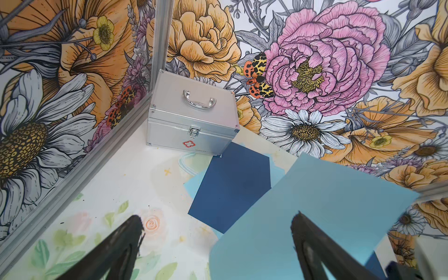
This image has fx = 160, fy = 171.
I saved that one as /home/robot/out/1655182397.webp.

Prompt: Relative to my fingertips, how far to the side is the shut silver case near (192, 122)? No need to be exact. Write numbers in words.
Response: Seven centimetres left

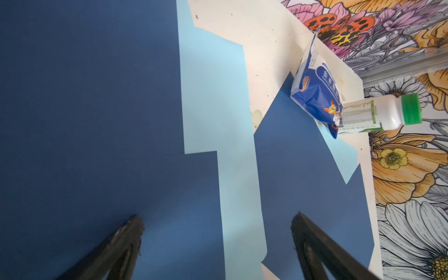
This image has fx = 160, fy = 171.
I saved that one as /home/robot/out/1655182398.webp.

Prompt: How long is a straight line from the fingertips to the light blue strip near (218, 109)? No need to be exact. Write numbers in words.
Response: Nine centimetres

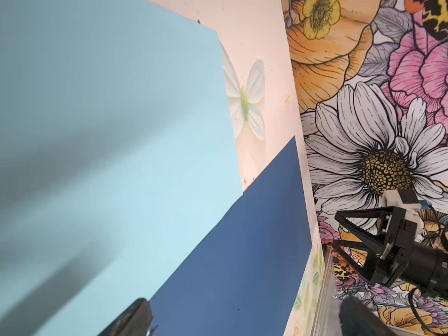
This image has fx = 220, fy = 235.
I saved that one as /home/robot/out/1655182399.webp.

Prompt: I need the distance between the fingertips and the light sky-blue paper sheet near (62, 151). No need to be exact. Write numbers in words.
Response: Ten centimetres

